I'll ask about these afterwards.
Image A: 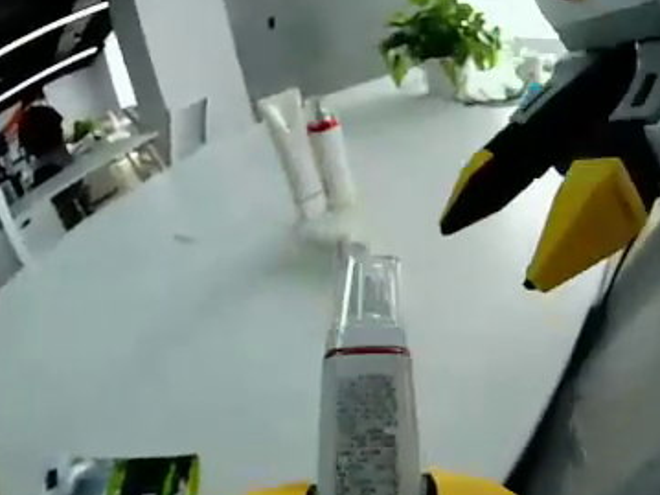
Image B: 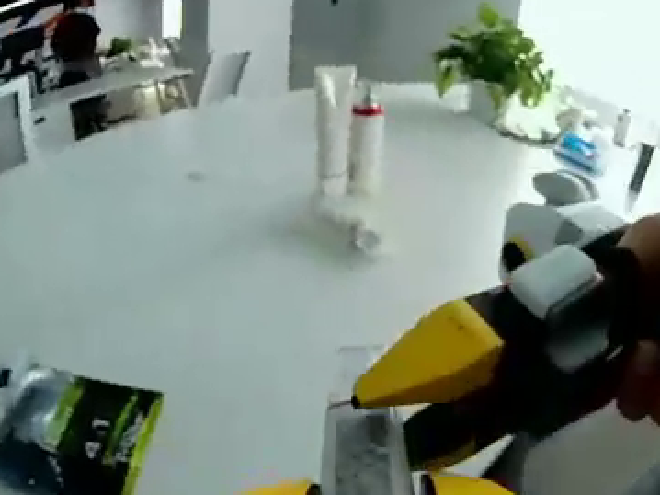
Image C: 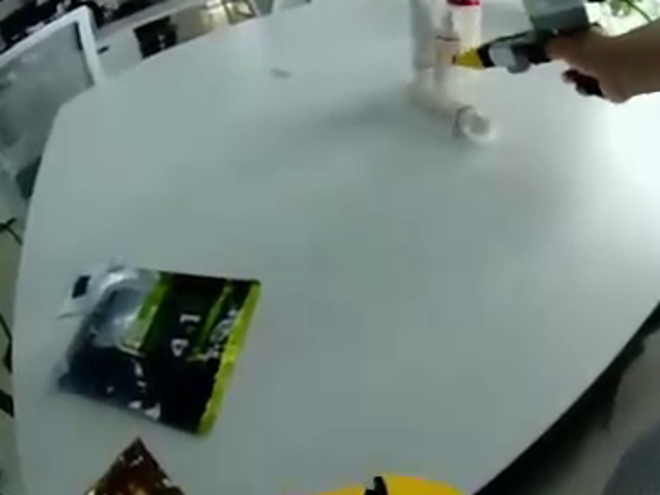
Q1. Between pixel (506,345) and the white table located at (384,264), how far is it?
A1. 10.2 cm

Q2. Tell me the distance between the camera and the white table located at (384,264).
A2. 27.6 cm

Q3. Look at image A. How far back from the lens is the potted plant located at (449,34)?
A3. 98.0 cm

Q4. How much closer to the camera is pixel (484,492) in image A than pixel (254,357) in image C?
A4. 16.1 cm

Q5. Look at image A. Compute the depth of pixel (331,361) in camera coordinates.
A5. 9.9 cm

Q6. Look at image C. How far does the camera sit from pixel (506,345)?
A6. 21.8 cm

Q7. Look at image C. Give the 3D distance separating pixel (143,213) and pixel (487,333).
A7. 33.5 cm

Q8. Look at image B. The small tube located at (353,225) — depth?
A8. 43.8 cm

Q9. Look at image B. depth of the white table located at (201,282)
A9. 38.5 cm

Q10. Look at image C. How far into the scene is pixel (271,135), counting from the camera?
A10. 43.3 cm

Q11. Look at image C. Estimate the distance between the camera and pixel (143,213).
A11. 36.9 cm

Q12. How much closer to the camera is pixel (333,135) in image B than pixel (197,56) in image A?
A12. 214.8 cm

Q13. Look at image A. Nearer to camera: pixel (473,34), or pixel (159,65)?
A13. Pixel (473,34)

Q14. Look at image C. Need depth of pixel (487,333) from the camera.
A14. 22.5 cm

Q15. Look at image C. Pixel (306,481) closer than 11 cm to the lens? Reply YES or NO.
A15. NO

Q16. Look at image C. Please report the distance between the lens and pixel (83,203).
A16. 41.7 cm

